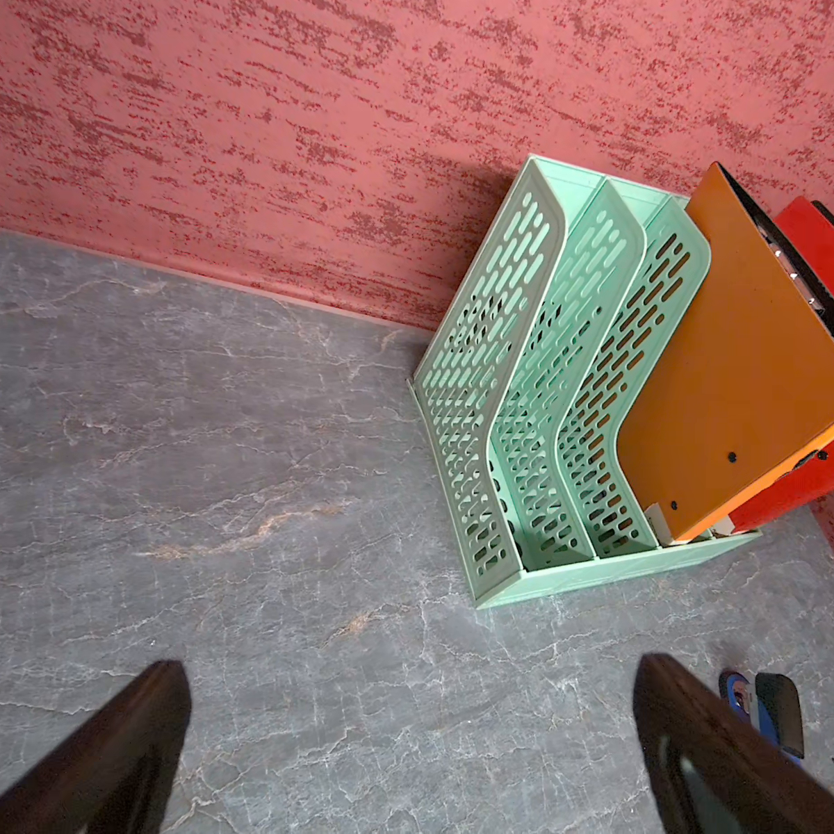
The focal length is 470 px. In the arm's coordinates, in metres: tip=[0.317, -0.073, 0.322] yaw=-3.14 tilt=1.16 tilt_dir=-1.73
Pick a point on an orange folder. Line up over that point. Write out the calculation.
Orange folder: at (766, 377)
Where the gripper would land: (257, 769)
Offset right in the image ~ 0.297 m
Offset up in the image ~ 0.214 m
Image right, in the arm's axes = (cos(yaw), sin(yaw)) = (cos(-3.14), sin(-3.14)) = (-1.000, -0.002)
Image up, in the arm's axes = (-sin(yaw), cos(yaw)) = (0.002, -1.000)
Move = offset right * image right + offset up * image up = 0.297 * (-1.000, -0.002) + 0.214 * (0.002, -1.000) = (-0.297, -0.215) m
Target = tip + move = (0.317, -0.073) + (-0.297, -0.215) = (0.020, -0.288) m
Distance to move = sqrt((-0.297)**2 + (-0.215)**2) = 0.367 m
Lined up before moving (within 0.02 m)? 0.367 >= 0.02, so no
